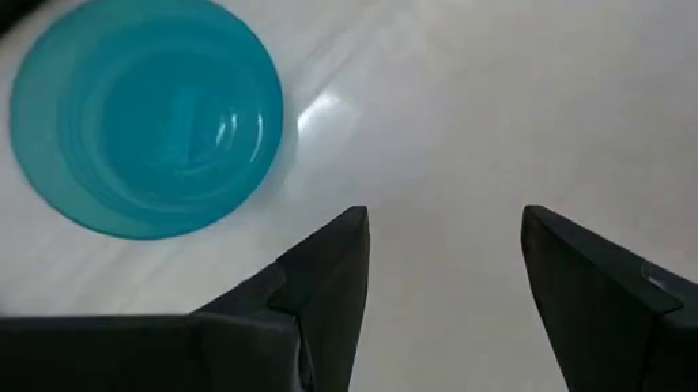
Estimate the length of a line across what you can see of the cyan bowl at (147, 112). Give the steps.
Actual size ~ 13.4 cm
Edge pixels: (10, 113), (283, 113)
Size in the image = 283 - 10 = 273 px
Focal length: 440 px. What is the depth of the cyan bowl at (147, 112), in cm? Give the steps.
Distance = focal length * actual size / size in the image = 440 * 13.4 / 273 = 21.6 cm
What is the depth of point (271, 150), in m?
0.24
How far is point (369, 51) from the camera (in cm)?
25.6
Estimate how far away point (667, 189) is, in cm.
27.0
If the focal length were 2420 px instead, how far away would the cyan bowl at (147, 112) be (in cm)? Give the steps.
Distance = focal length * actual size / size in the image = 2420 * 13.4 / 273 = 118.8 cm
